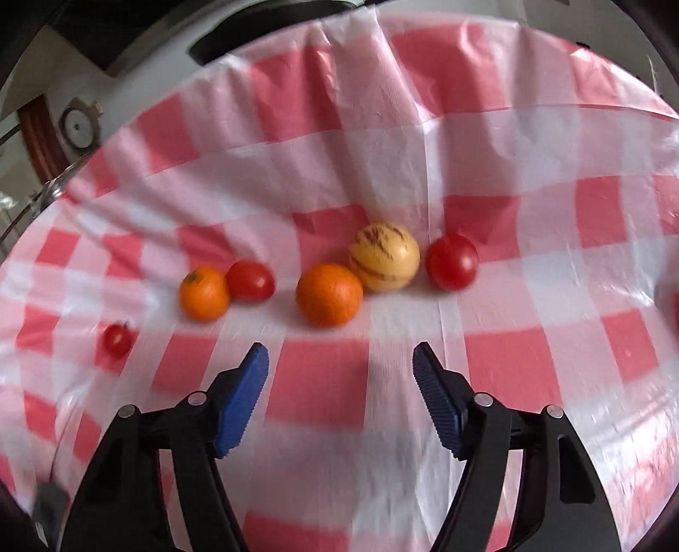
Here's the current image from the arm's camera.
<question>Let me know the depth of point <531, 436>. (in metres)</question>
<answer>0.055 m</answer>
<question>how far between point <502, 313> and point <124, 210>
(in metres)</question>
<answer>0.334 m</answer>
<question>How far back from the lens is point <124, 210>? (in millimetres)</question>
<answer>186 mm</answer>
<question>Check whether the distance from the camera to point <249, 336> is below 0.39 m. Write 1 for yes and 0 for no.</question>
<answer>1</answer>
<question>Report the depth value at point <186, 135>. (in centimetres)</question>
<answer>13.8 cm</answer>
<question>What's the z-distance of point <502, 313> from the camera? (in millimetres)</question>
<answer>143 mm</answer>
